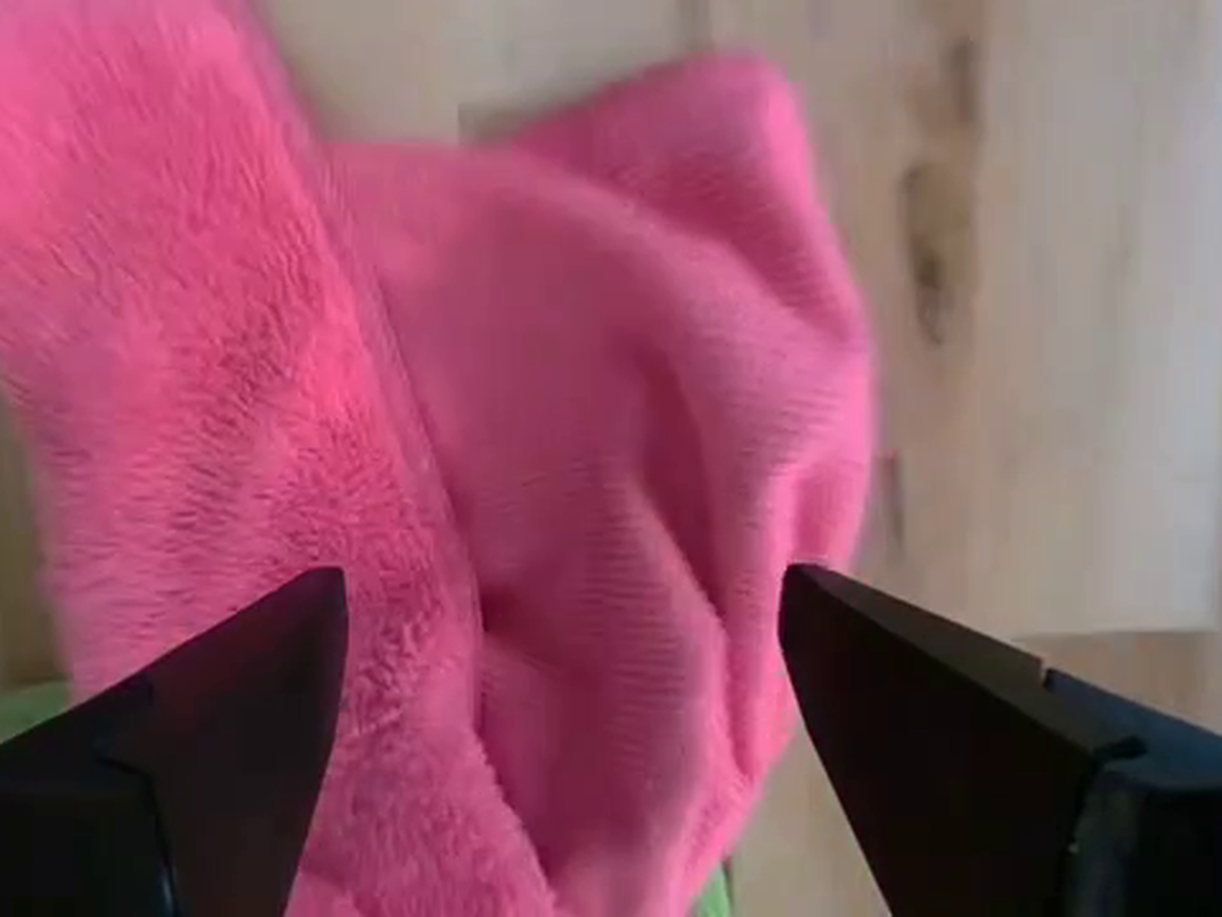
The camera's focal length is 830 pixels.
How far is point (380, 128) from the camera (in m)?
0.140
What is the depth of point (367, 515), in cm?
13.5
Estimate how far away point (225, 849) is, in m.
0.070
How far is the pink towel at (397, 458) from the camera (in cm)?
13.2
